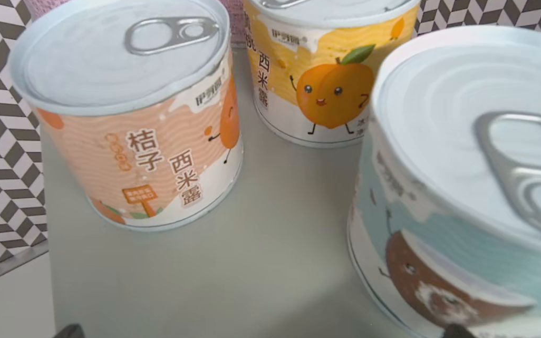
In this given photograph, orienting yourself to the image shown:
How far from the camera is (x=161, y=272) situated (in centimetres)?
13.6

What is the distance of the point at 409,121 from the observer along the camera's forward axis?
9.2 centimetres

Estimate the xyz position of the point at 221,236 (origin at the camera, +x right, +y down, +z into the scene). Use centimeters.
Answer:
(-1.9, 2.5, 14.4)

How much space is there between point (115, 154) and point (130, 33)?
44mm

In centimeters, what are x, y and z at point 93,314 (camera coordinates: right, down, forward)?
(-6.3, 4.8, 12.7)

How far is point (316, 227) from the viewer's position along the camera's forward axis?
0.475ft

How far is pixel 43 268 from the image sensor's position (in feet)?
1.701

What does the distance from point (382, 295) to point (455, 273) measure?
3.8cm

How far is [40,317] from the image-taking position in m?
0.476

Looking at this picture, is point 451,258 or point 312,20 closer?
point 451,258

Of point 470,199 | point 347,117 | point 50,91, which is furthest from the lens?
point 347,117

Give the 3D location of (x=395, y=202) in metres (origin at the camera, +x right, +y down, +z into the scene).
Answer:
(0.032, 0.008, 0.093)

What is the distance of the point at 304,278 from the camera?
13.2 cm

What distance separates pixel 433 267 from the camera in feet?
0.305

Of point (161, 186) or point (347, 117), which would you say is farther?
point (347, 117)

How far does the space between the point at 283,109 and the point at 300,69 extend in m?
0.025

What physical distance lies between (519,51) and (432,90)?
0.035 metres

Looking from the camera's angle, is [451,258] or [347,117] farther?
[347,117]

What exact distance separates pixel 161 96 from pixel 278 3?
6.3 centimetres

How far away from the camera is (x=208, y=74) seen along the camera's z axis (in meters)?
0.111

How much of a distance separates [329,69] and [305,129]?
0.033m

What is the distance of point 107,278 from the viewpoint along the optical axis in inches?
5.28

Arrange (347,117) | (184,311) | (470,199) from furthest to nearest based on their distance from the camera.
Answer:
(347,117) > (184,311) > (470,199)
